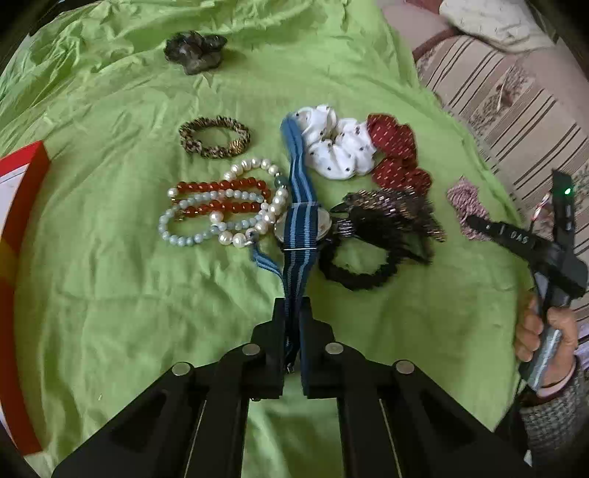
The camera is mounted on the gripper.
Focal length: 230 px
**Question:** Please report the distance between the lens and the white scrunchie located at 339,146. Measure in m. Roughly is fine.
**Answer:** 0.18 meters

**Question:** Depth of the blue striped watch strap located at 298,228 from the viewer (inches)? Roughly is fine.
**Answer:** 5 inches

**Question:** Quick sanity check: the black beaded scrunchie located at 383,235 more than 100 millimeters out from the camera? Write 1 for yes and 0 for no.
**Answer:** 1

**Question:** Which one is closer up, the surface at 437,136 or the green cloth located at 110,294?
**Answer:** The green cloth located at 110,294

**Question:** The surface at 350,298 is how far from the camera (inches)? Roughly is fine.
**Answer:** 6 inches

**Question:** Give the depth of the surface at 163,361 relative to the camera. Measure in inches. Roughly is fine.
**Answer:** 4 inches

